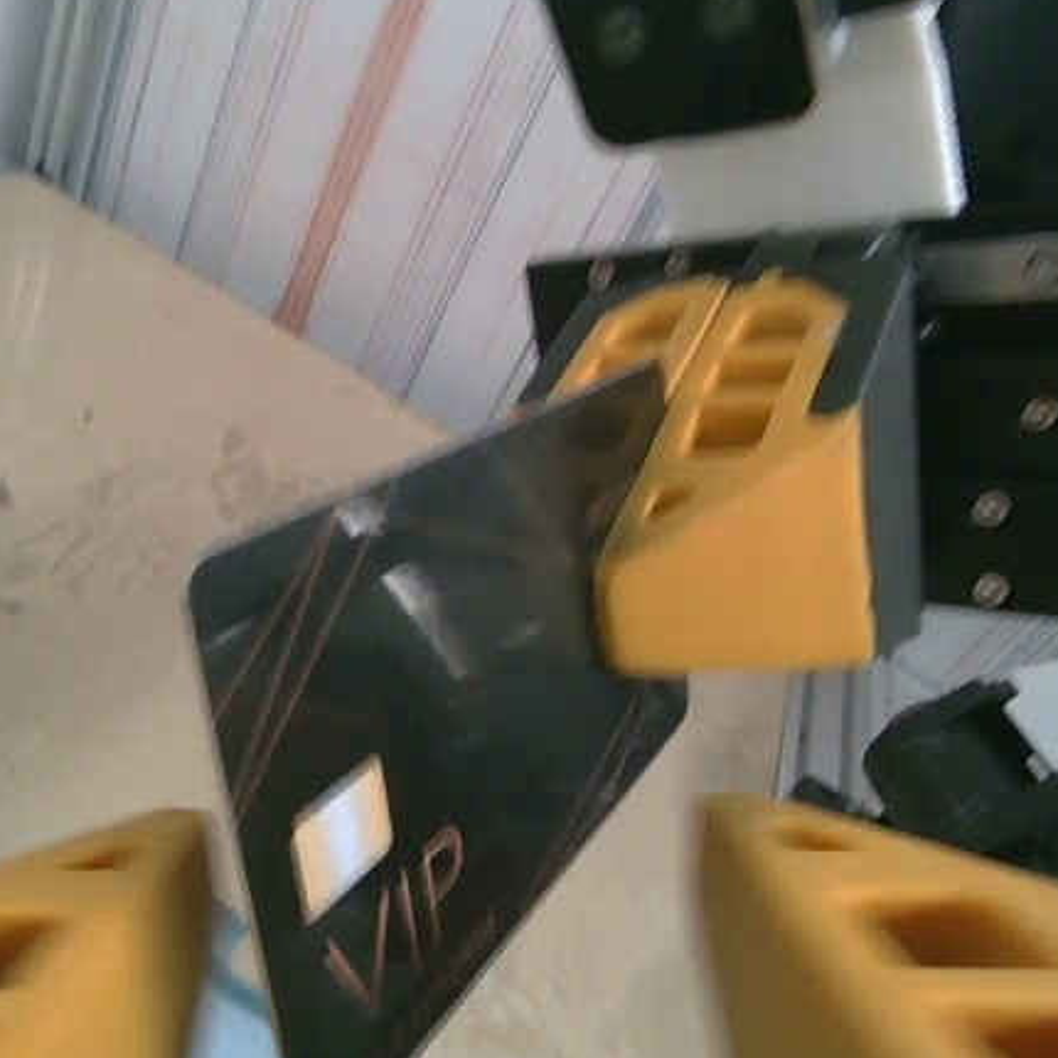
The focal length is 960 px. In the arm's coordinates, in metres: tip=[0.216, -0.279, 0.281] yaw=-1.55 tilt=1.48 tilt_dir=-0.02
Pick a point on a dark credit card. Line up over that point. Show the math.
Dark credit card: at (402, 768)
Going straight down, the gripper lands at: (446, 840)
Gap right in the image ≈ -0.007 m
Gap up in the image ≈ 0.000 m
Image right, in the arm's axes = (cos(yaw), sin(yaw)) = (cos(-1.55), sin(-1.55)) = (0.021, -1.000)
Image up, in the arm's axes = (-sin(yaw), cos(yaw)) = (1.000, 0.021)
Move = gap right × image right + gap up × image up = -0.007 × (0.021, -1.000) + 0.000 × (1.000, 0.021) = (0.000, 0.007) m
New position = tip + move = (0.216, -0.279) + (0.000, 0.007) = (0.216, -0.272) m
Distance to move = √(0.000² + 0.007²) = 0.007 m
Lined up before moving (within 0.02 m)? 0.007 < 0.02, so yes
